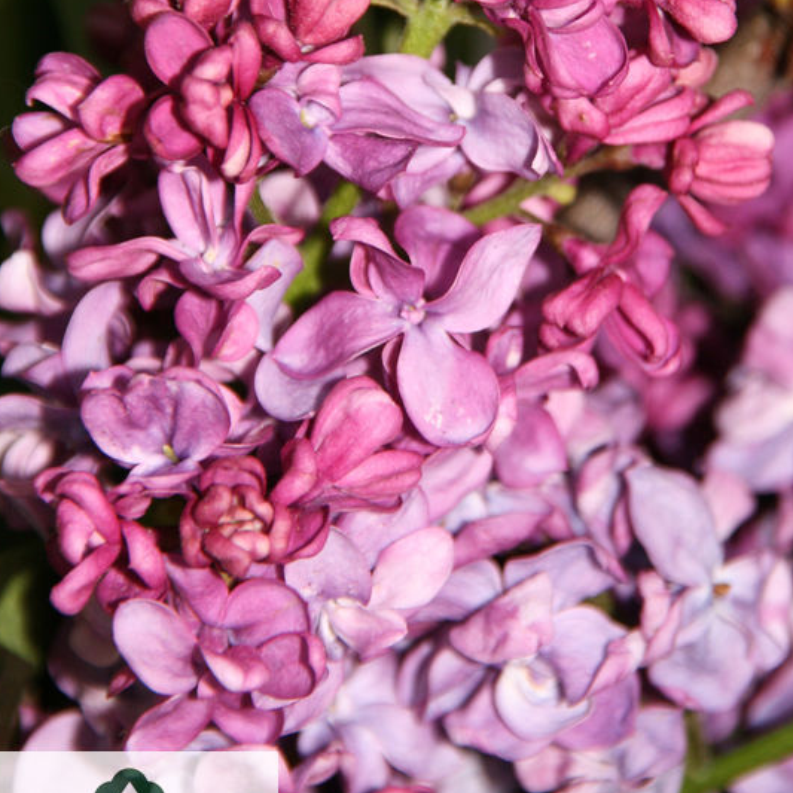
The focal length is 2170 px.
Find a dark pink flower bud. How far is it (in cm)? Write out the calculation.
Pixel: (204, 94)
Opposite edges: (174, 12), (225, 176)
Apparent size = sqrt((225 - 174)**2 + (176 - 12)**2) = 172 px
Real size ~ 1.2 cm
Depth = focal length * real size / apparent size = 2170 * 1.2 / 172 = 15.1 cm
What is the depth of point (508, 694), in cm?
17.6
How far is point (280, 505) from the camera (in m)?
0.158
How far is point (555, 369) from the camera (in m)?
0.171
